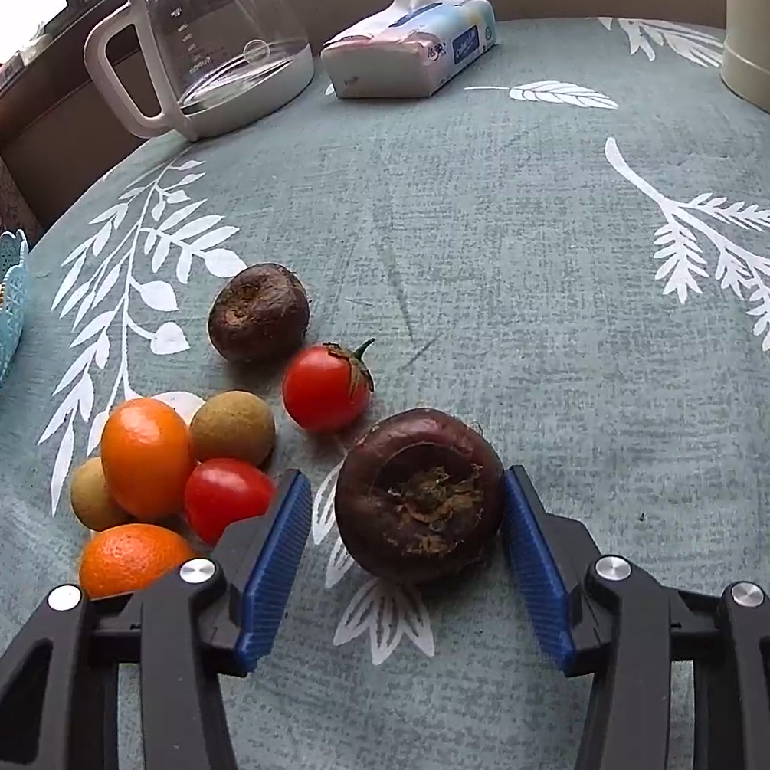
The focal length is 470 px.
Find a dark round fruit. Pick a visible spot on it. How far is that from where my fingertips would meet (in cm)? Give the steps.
Where the fingertips would meet: at (409, 488), depth: about 12.9 cm
Dark round fruit: at (419, 487), depth: about 10.7 cm
Forward = object depth - fingertip depth = 10.7 - 12.9 = -2.2 cm
Right of the fingertips: about 0.2 cm
Down from the fingertips: about -0.7 cm
Total distance = sqrt(forward^2 + right^2 + down^2) = sqrt((-2.2)^2 + 0.2^2 + (-0.7)^2) = 2.3 cm
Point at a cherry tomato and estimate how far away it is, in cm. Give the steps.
Position in the image: (326, 387)
Edge pixels: (282, 390), (373, 385)
Size in the image = sqrt((373 - 282)^2 + (390 - 385)^2) = 91 px
True size: about 2.9 cm
Depth = focal length * true size / size in the image = 470 * 2.9 / 91 = 15.0 cm
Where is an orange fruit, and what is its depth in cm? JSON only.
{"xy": [122, 560], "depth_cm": 10.3}
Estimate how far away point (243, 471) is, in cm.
12.7
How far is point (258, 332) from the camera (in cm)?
16.6
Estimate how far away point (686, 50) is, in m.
0.28
